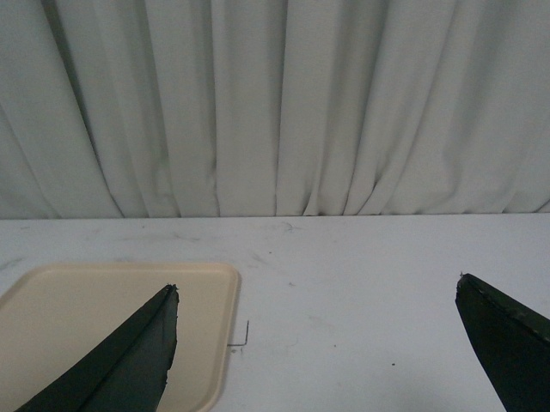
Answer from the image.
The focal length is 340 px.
- In this image, is point x=436, y=213 over 40 centimeters away from the camera?
A: Yes
B: No
- A
- Could you estimate how far point x=146, y=230 is from the camera?
A: 216.0 centimeters
B: 114.6 centimeters
C: 60.8 centimeters
- C
- Point x=133, y=201 — depth?
A: 61.6 centimeters
B: 33.7 centimeters
C: 112.4 centimeters
- A
- Out of point x=302, y=65 and point x=90, y=159, which is closer in?
A: point x=90, y=159
B: point x=302, y=65
- B
- Point x=370, y=366 vs point x=57, y=156: is the first one farther from the camera?
A: Yes
B: No
- B
